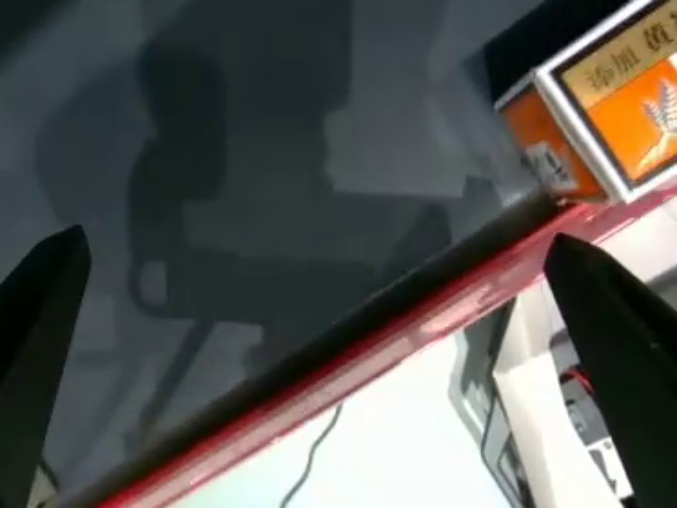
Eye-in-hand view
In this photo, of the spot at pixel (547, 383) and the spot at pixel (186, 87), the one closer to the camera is the spot at pixel (186, 87).
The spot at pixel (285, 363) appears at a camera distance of 20.6 centimeters.
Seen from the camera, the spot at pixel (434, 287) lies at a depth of 20.3 centimeters.
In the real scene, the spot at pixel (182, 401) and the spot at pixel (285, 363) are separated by 4.0 centimeters, point to point.
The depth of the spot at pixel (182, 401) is 20.6 centimeters.
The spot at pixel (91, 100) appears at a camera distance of 19.0 centimeters.
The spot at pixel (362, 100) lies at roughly 19.0 centimeters from the camera.
